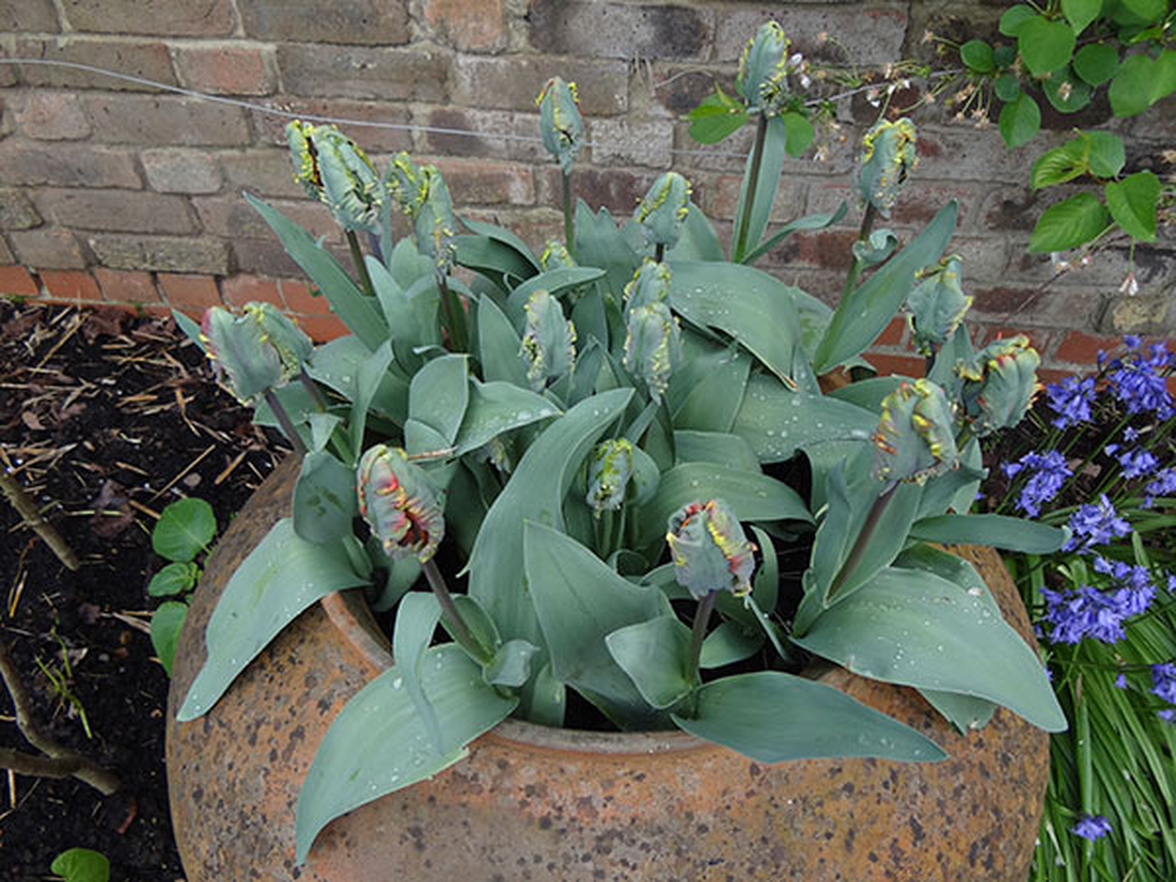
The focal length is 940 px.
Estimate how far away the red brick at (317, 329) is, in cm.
186.3
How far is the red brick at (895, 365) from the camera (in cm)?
177.0
